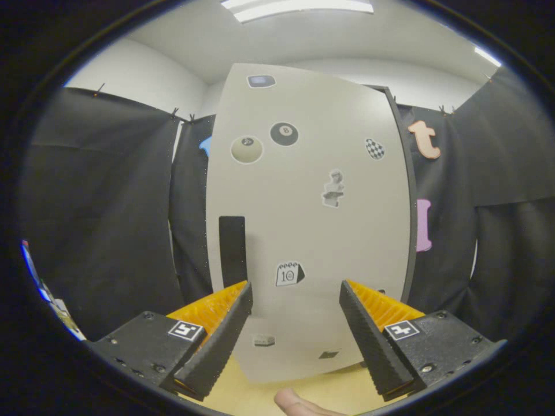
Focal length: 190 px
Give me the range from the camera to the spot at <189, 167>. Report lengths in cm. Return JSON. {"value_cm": 102.5}
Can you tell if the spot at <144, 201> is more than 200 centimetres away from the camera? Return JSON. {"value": false}
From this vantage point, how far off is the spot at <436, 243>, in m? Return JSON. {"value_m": 0.710}
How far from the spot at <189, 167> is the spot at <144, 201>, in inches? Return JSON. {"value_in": 13.7}
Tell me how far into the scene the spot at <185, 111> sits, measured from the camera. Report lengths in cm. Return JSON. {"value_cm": 138.8}
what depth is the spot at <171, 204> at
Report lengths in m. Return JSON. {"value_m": 1.011}
